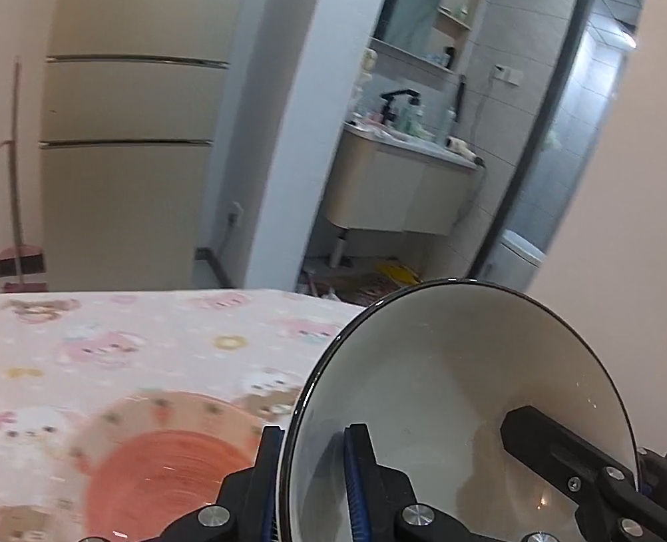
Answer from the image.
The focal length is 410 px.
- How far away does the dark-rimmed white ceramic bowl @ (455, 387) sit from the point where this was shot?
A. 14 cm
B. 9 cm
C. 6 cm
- A
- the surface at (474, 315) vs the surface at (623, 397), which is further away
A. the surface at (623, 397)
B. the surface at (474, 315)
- A
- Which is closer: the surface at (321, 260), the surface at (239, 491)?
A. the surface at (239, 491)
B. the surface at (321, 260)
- A
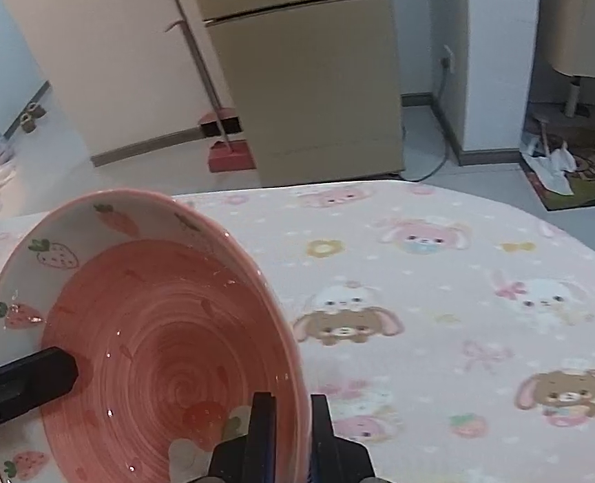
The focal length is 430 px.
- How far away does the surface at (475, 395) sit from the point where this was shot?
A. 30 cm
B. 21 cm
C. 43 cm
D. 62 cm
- A
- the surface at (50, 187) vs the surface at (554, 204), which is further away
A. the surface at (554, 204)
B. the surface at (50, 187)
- B
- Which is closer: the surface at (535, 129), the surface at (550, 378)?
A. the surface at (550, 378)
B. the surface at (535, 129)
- A
